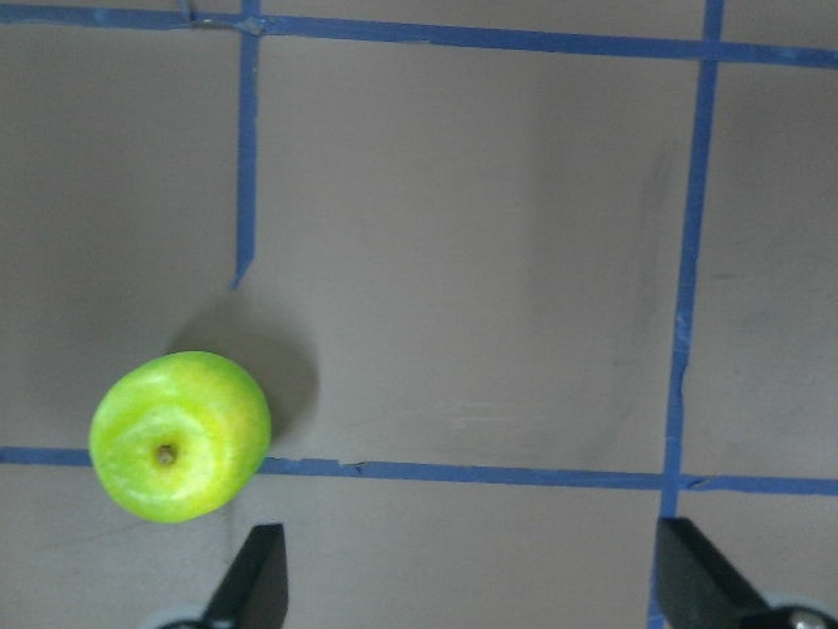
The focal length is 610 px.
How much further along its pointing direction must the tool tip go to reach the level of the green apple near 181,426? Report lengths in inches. 4.2 in
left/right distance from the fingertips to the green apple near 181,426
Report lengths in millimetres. left by 118 mm
